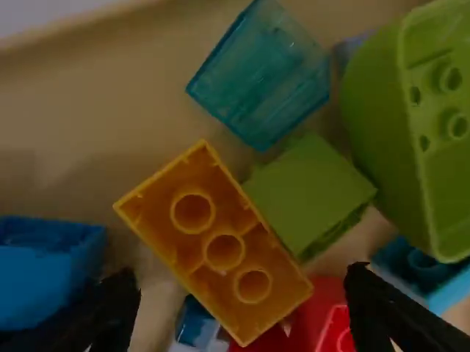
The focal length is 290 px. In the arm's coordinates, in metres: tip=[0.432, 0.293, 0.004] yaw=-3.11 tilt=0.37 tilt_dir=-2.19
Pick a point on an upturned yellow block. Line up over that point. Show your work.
Upturned yellow block: at (209, 252)
Spot straight below the gripper: (242, 281)
Gap right in the picture ≈ -0.010 m
Gap up in the picture ≈ 0.010 m
Picture right, in the arm's axes = (cos(yaw), sin(yaw)) = (cos(-3.11), sin(-3.11)) = (-1.000, -0.032)
Picture up, in the arm's axes = (-sin(yaw), cos(yaw)) = (0.032, -1.000)
Move = gap right · picture right + gap up · picture up = -0.010 · (-1.000, -0.032) + 0.010 · (0.032, -1.000) = (0.010, -0.010) m
Target = tip + move = (0.432, 0.293) + (0.010, -0.010) = (0.442, 0.283) m
Length of the move = √(0.010² + (-0.010)²) = 0.014 m
Lined up before the move (within 0.02 m)? 0.014 < 0.02, so yes
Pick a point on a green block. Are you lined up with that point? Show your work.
Green block: at (312, 194)
Spot straight below the gripper: (242, 281)
Gap right in the picture ≈ 0.023 m
Gap up in the picture ≈ 0.029 m
Picture right, in the arm's axes = (cos(yaw), sin(yaw)) = (cos(-3.11), sin(-3.11)) = (-1.000, -0.032)
Picture up, in the arm's axes = (-sin(yaw), cos(yaw)) = (0.032, -1.000)
Move = gap right · picture right + gap up · picture up = 0.023 · (-1.000, -0.032) + 0.029 · (0.032, -1.000) = (-0.022, -0.030) m
Target = tip + move = (0.432, 0.293) + (-0.022, -0.030) = (0.410, 0.263) m
Length of the move = √((-0.022)² + (-0.030)²) = 0.037 m
Lined up (within 0.02 m)? 0.037 ≥ 0.02, so no
